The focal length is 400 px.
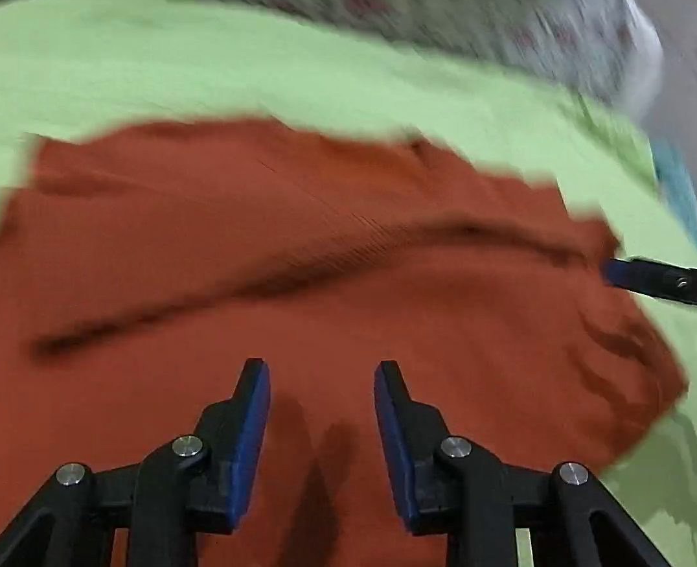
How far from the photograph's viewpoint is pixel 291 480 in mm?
136

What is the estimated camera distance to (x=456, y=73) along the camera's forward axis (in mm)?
454

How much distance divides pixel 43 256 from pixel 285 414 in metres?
0.130

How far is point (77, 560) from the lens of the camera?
44mm

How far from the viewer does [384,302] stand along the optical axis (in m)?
0.196

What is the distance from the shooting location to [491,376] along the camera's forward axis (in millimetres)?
195

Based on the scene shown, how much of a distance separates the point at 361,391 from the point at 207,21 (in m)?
0.354

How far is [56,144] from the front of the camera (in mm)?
181

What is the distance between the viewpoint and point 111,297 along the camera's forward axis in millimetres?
146

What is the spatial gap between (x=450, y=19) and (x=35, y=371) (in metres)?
0.547

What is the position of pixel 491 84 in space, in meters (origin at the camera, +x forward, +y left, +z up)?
(0.477, -0.203, 0.271)

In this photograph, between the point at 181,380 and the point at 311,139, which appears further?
the point at 311,139

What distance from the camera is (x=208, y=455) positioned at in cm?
7.3

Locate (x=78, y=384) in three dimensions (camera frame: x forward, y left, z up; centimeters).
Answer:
(12.6, 10.4, -4.1)

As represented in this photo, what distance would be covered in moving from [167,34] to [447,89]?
0.310 meters

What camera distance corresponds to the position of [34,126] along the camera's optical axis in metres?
0.193

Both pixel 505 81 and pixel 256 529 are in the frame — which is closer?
pixel 256 529

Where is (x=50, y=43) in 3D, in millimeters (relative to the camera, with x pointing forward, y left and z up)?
(217, 248, 199)

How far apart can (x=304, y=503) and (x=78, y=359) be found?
0.346ft

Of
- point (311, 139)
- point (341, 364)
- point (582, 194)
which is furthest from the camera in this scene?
point (582, 194)

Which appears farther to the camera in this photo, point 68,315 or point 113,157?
point 113,157

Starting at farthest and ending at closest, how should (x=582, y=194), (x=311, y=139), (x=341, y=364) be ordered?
(x=582, y=194), (x=311, y=139), (x=341, y=364)

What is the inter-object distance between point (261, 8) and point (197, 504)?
442 millimetres
